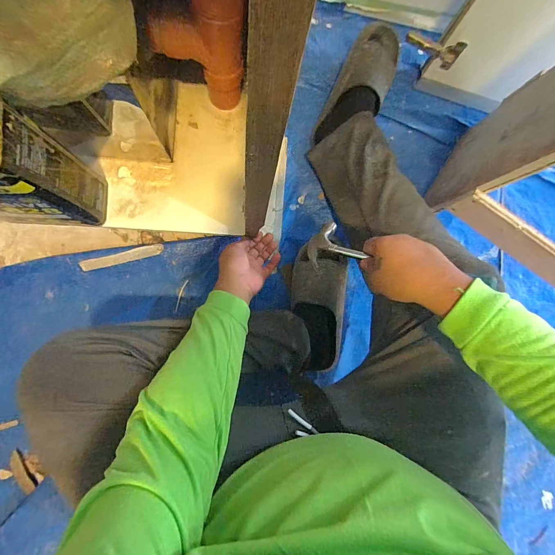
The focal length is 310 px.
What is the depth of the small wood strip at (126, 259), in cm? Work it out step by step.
Endpoints: (80, 268), (163, 247)
True span ~ 17.7 cm
Span in the image = sqrt((163 - 80)**2 + (268 - 247)**2) = 86 px
Distance = focal length * true span / span in the image = 310 * 17.7 / 86 = 63.8 cm
